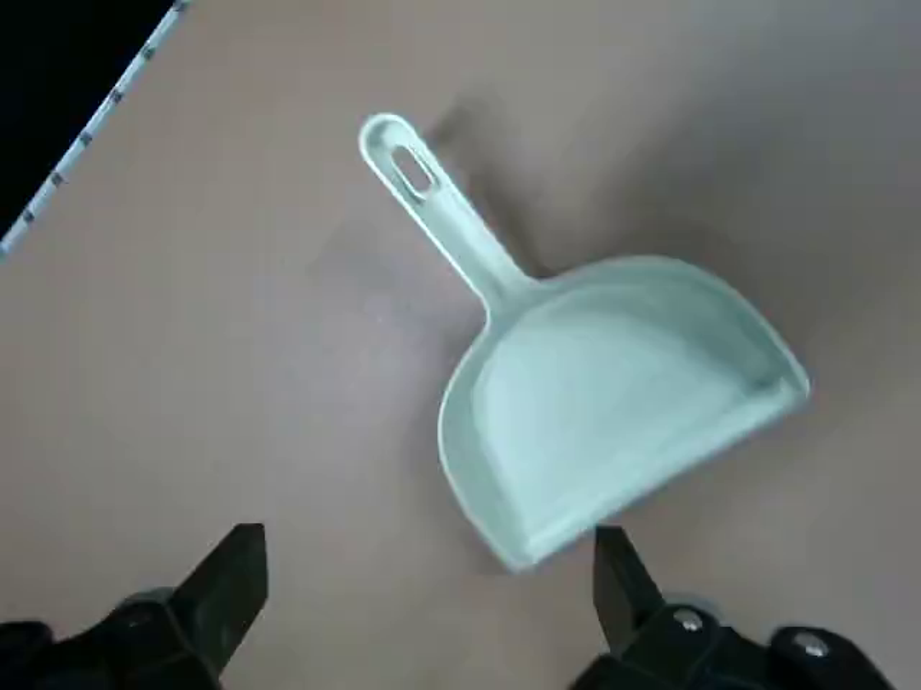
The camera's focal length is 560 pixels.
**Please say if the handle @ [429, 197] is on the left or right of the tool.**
The handle @ [429, 197]? left.

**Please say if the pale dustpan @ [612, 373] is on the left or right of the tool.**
The pale dustpan @ [612, 373]? right.

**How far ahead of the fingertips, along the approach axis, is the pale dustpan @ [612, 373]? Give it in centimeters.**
That'd be 23.4 cm.

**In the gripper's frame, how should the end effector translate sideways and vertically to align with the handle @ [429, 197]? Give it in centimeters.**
Move the gripper 1.5 cm to the left and 12.0 cm up.

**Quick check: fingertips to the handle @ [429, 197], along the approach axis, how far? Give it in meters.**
0.193 m along the approach axis.

